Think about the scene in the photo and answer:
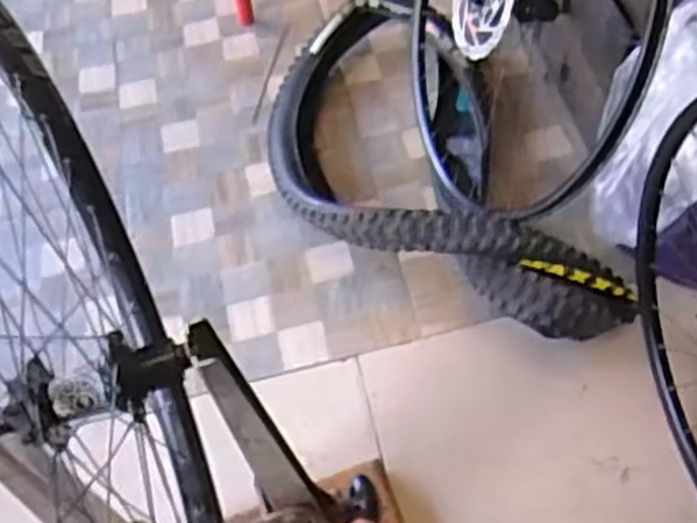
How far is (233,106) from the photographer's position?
1.497 meters

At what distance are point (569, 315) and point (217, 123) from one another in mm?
729

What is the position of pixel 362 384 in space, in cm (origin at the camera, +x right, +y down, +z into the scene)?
(2.0, 16.9, 115.2)

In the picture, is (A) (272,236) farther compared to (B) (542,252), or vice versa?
(A) (272,236)

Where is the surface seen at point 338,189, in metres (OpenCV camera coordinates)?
(-0.016, -0.117, 1.366)

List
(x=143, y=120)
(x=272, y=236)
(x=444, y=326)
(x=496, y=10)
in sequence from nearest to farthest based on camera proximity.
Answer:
(x=496, y=10) → (x=444, y=326) → (x=272, y=236) → (x=143, y=120)

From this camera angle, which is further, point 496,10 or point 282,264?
point 282,264

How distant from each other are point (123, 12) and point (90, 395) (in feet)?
4.200

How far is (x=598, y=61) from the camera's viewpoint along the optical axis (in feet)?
3.837

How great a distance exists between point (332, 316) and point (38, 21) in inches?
36.73

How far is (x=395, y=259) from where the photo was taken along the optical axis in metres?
1.262

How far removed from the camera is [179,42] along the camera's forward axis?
1618 millimetres

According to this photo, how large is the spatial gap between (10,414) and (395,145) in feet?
3.060

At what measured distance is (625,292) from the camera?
1095 mm

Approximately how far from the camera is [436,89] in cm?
139.3

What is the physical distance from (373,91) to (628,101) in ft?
2.080

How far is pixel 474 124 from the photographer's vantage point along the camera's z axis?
1.313 metres

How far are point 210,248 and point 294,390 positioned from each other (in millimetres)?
289

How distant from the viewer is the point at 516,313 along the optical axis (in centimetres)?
109.8

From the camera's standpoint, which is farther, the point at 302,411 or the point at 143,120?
the point at 143,120

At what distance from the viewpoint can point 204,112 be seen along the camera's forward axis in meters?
1.497

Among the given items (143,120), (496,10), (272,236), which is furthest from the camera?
(143,120)

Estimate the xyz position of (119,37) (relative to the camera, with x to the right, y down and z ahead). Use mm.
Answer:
(-442, -434, 1643)
